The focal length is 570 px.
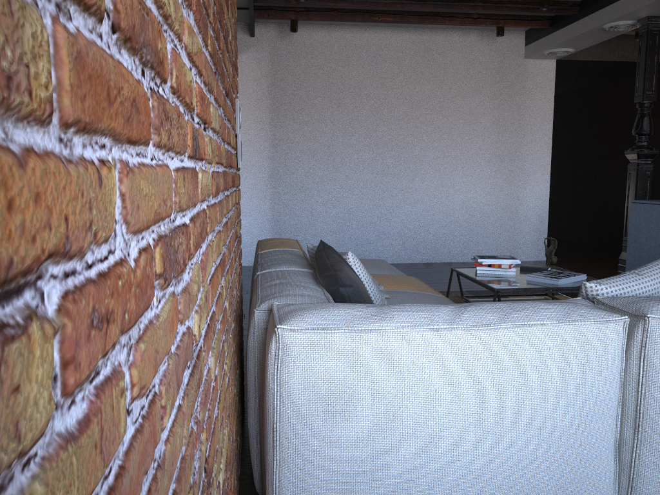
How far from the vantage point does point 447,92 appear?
6.69 metres

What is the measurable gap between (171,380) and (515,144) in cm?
690

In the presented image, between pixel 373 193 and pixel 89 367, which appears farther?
pixel 373 193

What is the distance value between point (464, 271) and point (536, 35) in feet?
12.9

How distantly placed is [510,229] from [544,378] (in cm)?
569

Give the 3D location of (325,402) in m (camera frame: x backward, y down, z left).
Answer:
(-1.52, 0.40, 0.01)

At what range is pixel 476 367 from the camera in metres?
1.56

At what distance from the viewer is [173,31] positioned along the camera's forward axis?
63cm

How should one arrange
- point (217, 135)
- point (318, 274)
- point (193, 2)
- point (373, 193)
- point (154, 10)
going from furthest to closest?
point (373, 193) → point (318, 274) → point (217, 135) → point (193, 2) → point (154, 10)

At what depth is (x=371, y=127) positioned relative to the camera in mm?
6641

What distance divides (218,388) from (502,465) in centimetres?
88

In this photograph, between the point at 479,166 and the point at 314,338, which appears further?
the point at 479,166

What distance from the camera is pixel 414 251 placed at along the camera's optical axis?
22.6 feet

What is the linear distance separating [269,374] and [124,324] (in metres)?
1.20

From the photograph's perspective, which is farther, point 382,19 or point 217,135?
point 382,19

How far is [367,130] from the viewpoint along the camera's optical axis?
21.8 feet

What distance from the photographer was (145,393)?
444mm

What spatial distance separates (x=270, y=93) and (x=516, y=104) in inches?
115

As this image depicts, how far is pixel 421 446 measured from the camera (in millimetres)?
1541

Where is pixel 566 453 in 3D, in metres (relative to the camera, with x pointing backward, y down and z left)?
(-1.61, 0.57, -0.67)

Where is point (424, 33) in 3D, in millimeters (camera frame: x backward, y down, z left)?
(-6572, -2507, -1086)

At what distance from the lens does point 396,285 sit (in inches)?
132

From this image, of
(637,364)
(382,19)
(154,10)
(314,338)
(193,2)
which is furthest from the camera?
(382,19)
